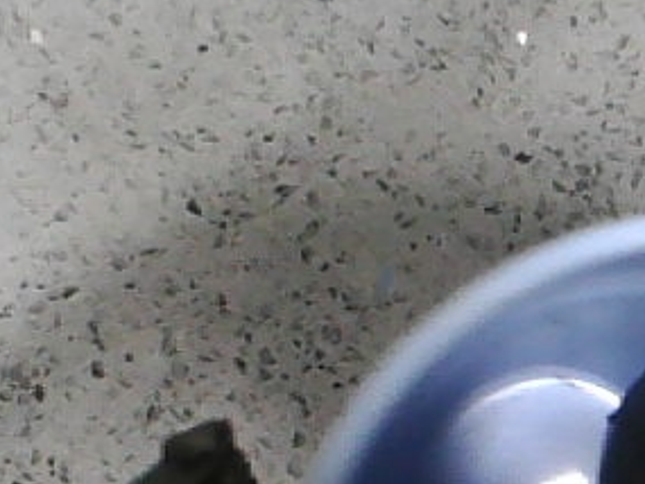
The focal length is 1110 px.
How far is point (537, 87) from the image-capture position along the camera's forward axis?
20.6 cm

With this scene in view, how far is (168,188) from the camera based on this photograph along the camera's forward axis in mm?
207

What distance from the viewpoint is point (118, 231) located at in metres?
0.206

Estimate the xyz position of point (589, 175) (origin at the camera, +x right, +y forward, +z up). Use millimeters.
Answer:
(50, 203, 12)

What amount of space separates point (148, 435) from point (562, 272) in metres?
0.118

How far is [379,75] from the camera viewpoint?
8.17 inches

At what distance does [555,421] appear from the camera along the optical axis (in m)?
0.191

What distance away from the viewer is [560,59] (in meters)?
0.206

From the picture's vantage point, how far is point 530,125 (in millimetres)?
205

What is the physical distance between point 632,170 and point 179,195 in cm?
8.4

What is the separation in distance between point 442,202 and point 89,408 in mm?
73

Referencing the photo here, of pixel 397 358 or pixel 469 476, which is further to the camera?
pixel 469 476

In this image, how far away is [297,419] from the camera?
0.654 feet

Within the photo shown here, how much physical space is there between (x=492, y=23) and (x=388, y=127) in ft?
0.093

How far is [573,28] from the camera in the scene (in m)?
0.207

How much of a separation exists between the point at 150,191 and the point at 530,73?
7.3cm

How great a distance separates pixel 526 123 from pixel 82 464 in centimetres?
10.0

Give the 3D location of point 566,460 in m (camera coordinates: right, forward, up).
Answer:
(0.043, 0.190, -0.038)

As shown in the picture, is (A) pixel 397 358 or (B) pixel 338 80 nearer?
(A) pixel 397 358

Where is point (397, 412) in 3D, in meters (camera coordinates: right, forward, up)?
(0.007, 0.104, -0.016)

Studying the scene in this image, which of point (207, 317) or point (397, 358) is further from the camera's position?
point (207, 317)
